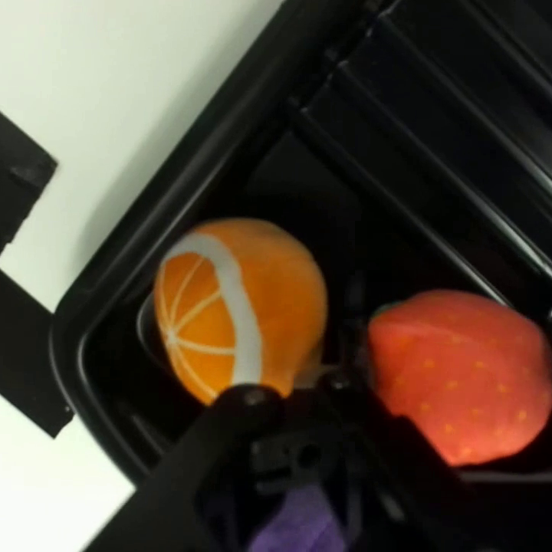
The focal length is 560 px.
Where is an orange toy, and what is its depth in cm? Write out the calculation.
Pixel: (238, 282)
Opposite edges: (156, 318), (326, 299)
Span in pixels = √((326 - 156)² + (318 - 299)²) = 171 px
Physical span ≈ 4.6 cm
Distance from the camera = focal length · physical span / span in pixels = 560 · 4.6 / 171 = 15.1 cm
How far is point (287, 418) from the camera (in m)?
0.12
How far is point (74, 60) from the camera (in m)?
0.18
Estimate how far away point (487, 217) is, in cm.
16.7
